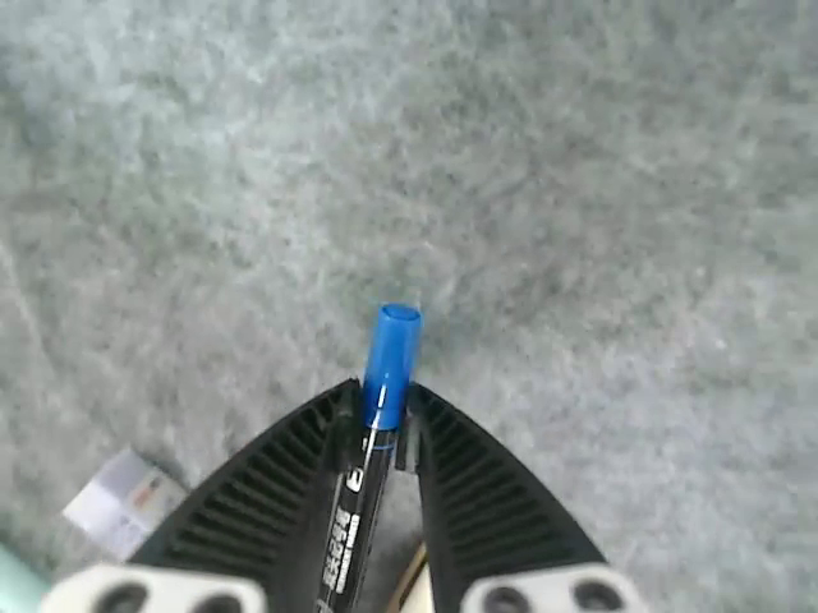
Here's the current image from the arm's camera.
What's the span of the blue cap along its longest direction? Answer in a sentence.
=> It measures roughly 2.7 cm.
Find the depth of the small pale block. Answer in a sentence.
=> Its depth is about 13.8 cm.
